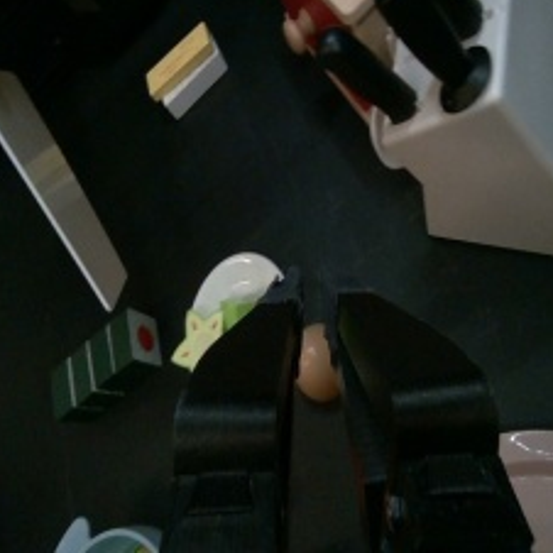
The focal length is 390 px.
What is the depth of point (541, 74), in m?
0.179
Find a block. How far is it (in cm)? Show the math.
Pixel: (194, 47)
Opposite edges: (170, 51), (191, 72)
Apparent span = √((191 − 170)² + (72 − 51)²) = 30 px
Physical span ≈ 3.0 cm
Distance from the camera = focal length × physical span ÷ apparent span = 390 × 3.0 ÷ 30 = 39.0 cm
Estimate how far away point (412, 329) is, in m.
0.093
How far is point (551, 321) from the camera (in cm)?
24.3
